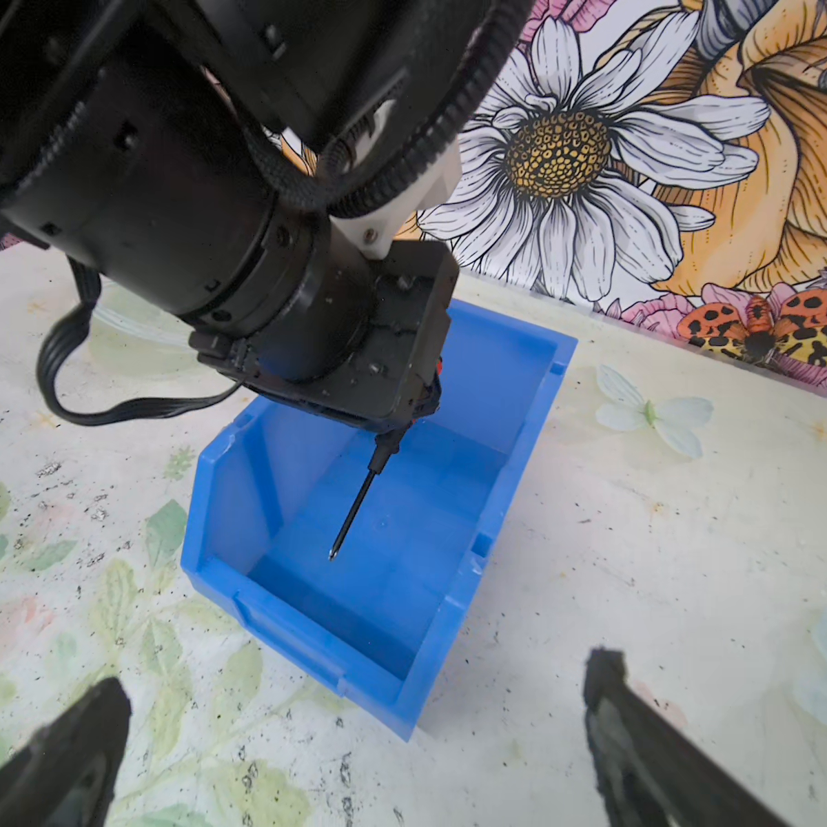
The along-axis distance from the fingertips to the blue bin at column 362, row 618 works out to 158 millimeters.
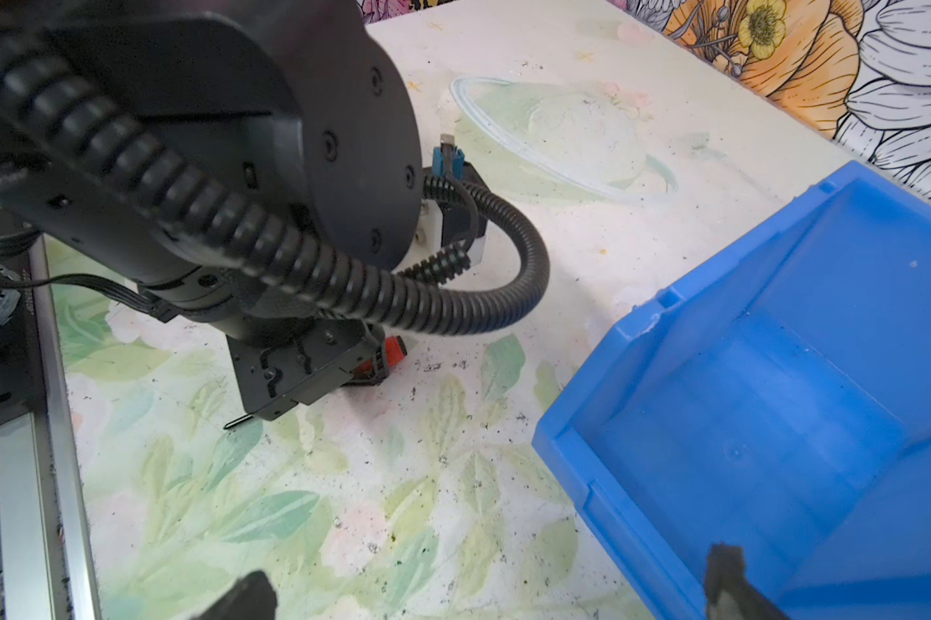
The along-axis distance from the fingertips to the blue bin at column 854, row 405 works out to 187 millimeters.
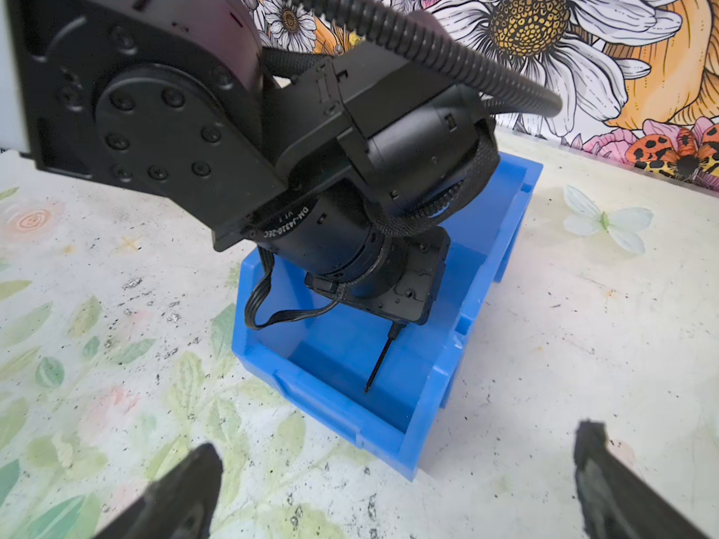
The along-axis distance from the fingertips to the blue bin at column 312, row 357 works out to 183 millimeters.
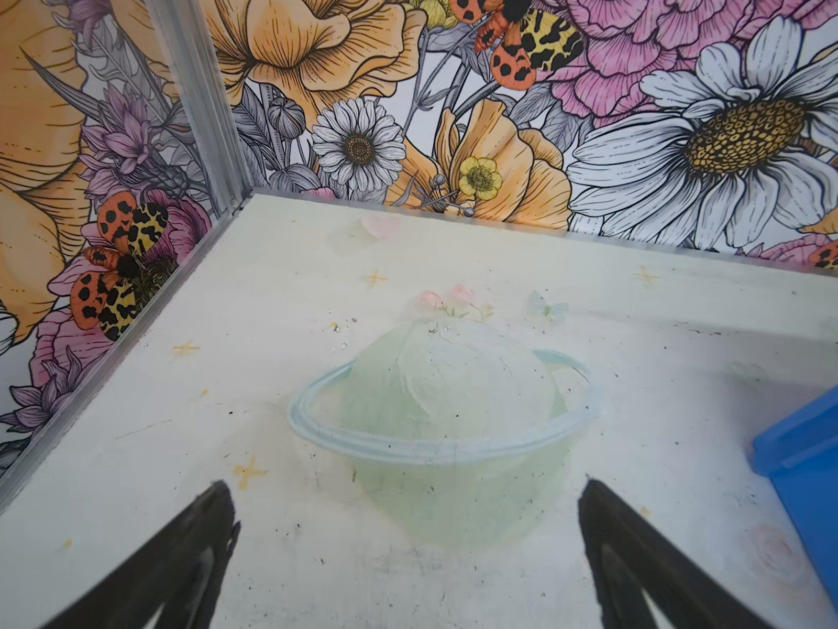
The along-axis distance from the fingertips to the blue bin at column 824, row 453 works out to 105 millimeters.
